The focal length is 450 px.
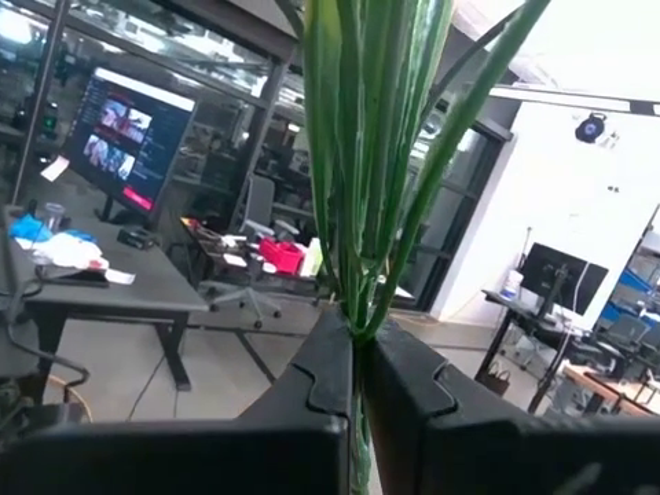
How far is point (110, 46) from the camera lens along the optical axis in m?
3.072

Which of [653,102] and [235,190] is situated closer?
[653,102]

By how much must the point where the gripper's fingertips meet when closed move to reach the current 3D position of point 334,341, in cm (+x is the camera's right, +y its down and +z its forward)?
(-0.7, -0.1, -2.5)

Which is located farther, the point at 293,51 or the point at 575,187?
the point at 575,187

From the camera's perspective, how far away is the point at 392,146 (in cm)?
9.2

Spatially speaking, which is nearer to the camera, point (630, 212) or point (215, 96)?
point (215, 96)

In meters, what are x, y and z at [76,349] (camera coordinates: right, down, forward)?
(-1.388, 0.560, 2.383)

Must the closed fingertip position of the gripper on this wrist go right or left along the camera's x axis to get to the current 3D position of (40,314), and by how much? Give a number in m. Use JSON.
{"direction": "left", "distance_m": 0.642}

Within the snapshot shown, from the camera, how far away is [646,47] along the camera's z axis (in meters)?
3.295

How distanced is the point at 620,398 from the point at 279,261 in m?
2.033

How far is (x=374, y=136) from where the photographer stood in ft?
0.301

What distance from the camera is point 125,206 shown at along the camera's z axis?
43.07 inches

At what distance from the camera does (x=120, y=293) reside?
3.574 feet

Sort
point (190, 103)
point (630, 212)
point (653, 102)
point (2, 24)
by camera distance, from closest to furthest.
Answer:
point (190, 103), point (653, 102), point (2, 24), point (630, 212)

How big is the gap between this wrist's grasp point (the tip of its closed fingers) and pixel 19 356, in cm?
47.2

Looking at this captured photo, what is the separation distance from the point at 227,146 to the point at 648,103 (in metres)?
2.845

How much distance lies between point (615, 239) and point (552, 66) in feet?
6.855

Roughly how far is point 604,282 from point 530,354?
59.81 inches

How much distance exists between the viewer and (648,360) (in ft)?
8.887

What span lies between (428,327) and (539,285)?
2055 millimetres

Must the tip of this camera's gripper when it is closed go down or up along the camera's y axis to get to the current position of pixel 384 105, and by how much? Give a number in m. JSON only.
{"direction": "up", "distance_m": 0.047}

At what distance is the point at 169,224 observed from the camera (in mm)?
3157

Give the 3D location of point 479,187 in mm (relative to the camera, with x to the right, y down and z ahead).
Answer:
(1738, -699, 5245)

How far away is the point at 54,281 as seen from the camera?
1.010 meters

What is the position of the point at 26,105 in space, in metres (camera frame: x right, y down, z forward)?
(-2.064, -0.968, 2.947)

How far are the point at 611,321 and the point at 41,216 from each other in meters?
5.395

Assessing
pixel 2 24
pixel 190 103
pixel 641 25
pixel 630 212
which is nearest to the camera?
pixel 190 103
